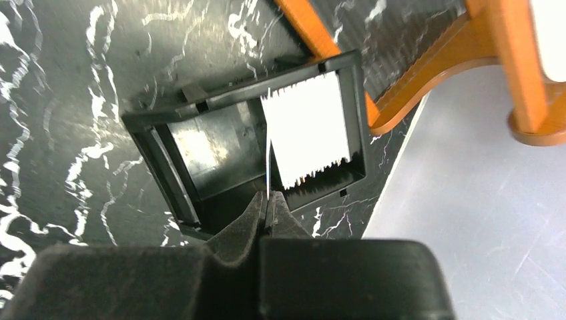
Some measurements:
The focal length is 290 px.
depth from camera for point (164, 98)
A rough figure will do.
25 cm.
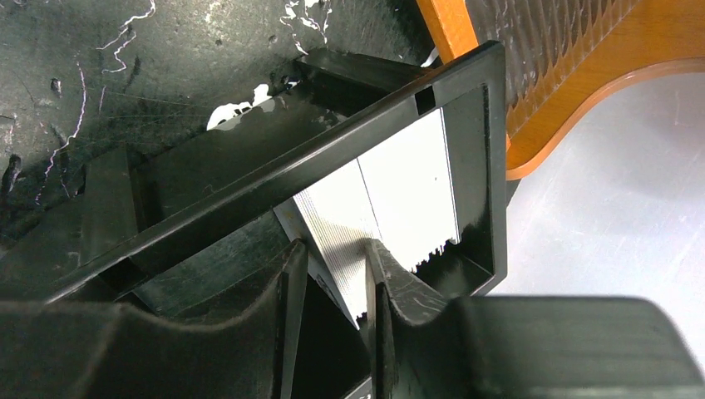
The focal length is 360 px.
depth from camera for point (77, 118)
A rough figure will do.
13 cm.
